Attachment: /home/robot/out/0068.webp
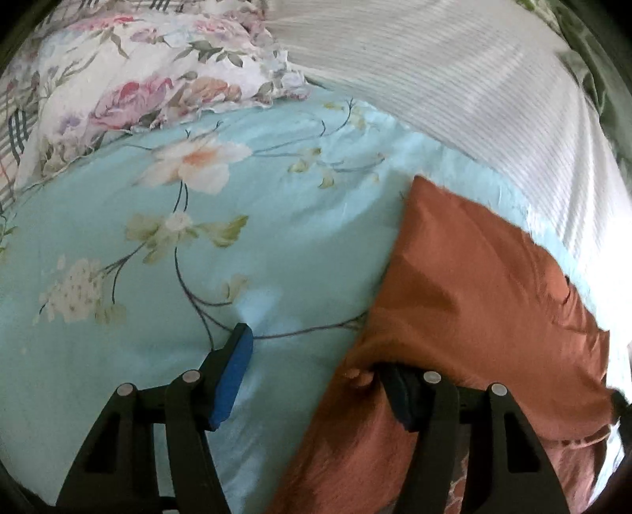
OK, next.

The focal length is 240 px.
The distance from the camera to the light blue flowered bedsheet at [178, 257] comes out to 13.2 centimeters.
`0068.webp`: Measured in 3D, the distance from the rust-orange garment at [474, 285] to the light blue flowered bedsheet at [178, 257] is 21.1 centimeters.
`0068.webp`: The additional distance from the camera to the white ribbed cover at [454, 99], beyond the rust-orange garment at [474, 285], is 9.7 centimeters.
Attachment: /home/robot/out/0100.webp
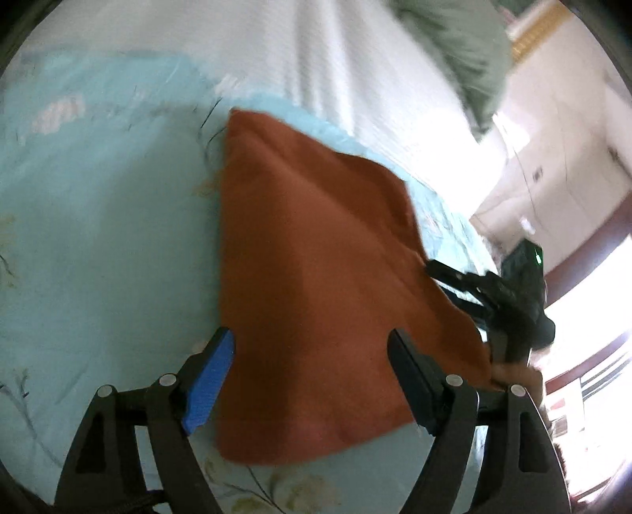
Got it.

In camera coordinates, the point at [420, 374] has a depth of 7.6 centimeters.
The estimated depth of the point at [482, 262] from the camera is 54.5 centimeters.
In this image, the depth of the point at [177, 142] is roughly 20.0 centimeters.
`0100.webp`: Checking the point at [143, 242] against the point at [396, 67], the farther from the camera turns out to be the point at [396, 67].
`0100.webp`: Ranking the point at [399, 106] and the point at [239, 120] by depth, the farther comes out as the point at [399, 106].
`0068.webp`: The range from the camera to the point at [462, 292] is 14.6 centimeters.
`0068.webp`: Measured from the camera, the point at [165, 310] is 11.1 centimeters away.
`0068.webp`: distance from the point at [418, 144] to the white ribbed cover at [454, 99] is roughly 11.0 centimeters
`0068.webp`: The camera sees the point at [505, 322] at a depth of 15.0 centimeters.
